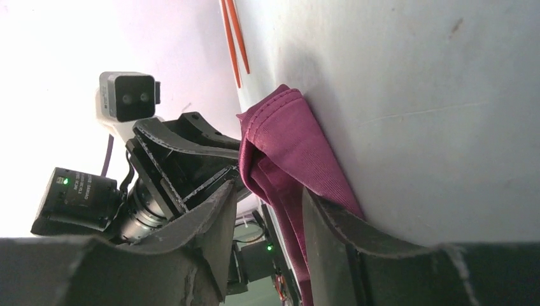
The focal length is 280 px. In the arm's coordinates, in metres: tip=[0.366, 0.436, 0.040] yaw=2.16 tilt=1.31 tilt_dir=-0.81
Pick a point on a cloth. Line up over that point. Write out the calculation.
Cloth: pixel (287, 159)
Spot straight below the gripper: (315, 172)
Error right in the image: about 0.003 m
Error up in the image: about 0.030 m
Image right, in the arm's axes = (cos(yaw), sin(yaw)) = (cos(2.16), sin(2.16)) = (-0.556, 0.831)
Image up, in the arm's axes = (-sin(yaw), cos(yaw)) = (-0.831, -0.556)
Move = error right * image right + error up * image up = 0.003 * (-0.556, 0.831) + 0.030 * (-0.831, -0.556) = (-0.027, -0.014) m
New position = tip + move = (0.366, 0.436) + (-0.027, -0.014) = (0.339, 0.422) m
Distance to move = sqrt((-0.027)^2 + (-0.014)^2) = 0.030 m
Lined up before moving (within 0.02 m)? 0.030 >= 0.02, so no
